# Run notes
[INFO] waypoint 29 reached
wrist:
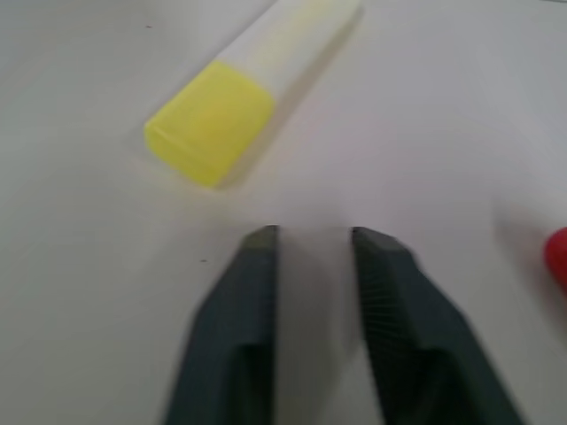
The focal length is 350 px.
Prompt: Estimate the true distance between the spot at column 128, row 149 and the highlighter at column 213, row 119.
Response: roughly 0.028 m

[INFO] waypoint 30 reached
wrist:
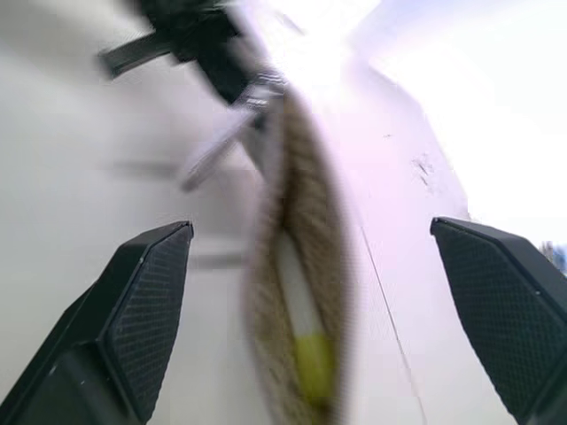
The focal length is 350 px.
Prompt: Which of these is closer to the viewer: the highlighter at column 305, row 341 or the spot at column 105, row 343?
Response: the spot at column 105, row 343

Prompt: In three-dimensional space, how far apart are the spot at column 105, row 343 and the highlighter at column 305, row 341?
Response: roughly 0.170 m

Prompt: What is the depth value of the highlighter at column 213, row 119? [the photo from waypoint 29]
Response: roughly 0.102 m

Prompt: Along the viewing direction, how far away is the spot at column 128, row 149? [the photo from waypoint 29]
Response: roughly 0.107 m

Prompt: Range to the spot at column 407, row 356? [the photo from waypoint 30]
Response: roughly 0.312 m

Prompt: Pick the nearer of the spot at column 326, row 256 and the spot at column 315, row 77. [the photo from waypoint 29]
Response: the spot at column 326, row 256

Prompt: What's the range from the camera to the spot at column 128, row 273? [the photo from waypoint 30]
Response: roughly 0.067 m

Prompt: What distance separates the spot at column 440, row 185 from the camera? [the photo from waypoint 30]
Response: roughly 0.633 m

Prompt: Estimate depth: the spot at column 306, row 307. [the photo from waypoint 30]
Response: roughly 0.219 m

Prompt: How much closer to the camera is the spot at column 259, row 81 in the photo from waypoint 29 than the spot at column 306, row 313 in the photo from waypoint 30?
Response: 0.102 m

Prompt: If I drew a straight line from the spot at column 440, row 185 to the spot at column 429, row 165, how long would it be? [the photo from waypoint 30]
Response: roughly 0.048 m

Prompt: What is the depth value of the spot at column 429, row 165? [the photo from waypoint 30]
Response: roughly 0.656 m

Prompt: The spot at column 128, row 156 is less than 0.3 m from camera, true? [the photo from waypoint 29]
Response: yes

